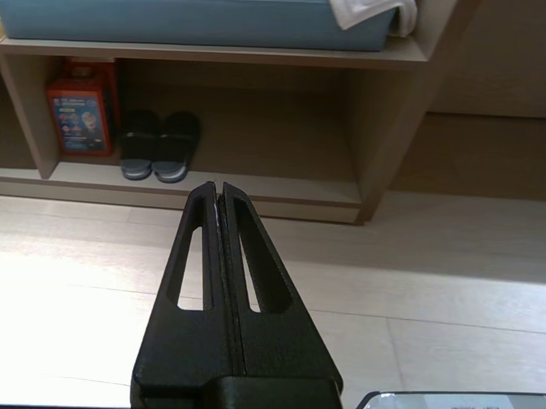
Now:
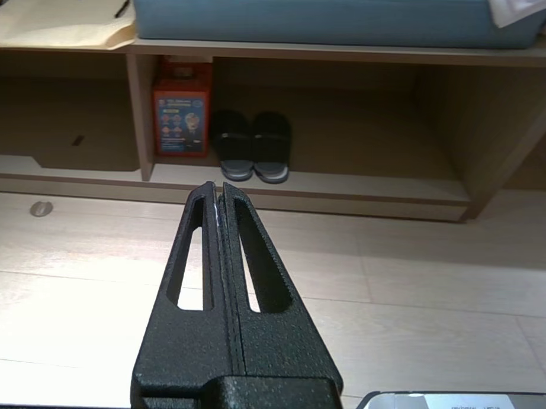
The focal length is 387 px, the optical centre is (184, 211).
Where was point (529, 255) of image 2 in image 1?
[418, 258]
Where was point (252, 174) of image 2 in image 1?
[150, 174]
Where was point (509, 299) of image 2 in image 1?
[386, 302]
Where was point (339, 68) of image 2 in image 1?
[259, 69]
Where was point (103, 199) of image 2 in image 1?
[9, 196]
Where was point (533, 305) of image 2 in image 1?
[409, 307]
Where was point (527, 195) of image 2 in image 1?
[431, 198]
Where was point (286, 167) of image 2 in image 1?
[184, 167]
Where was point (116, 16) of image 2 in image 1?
out of view
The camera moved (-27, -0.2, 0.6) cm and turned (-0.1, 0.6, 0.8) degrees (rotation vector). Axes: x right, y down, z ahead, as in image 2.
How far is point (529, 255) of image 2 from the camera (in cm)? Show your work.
Same point in image 1: (418, 258)
Lens distortion: small
With the camera's turn undone = (418, 258) rotated by (0.1, -0.6, -0.8) degrees = (413, 254)
Shift in x = 413 − 529 = -116 px
Pixels from centre = 413 − 184 = 229 px
Depth = (focal length × move right − pixels from centre × move ahead) ÷ shift = (387 × (-27) − 229 × 0.6) ÷ (-116) = (-10449 − 137.4) ÷ (-116) = -10586.4 ÷ (-116) = 91.3 cm
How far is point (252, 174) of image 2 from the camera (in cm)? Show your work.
Same point in image 1: (150, 174)
Lens distortion: small
With the camera's turn undone = (150, 174) rotated by (0.1, -0.6, -0.8) degrees = (145, 174)
Shift in x = 145 − 252 = -107 px
Pixels from centre = 145 − 184 = -39 px
Depth = (focal length × move right − pixels from centre × move ahead) ÷ shift = (387 × (-27) − (-39) × 0.6) ÷ (-107) = (-10449 − (-23.4)) ÷ (-107) = -10425.6 ÷ (-107) = 97.4 cm
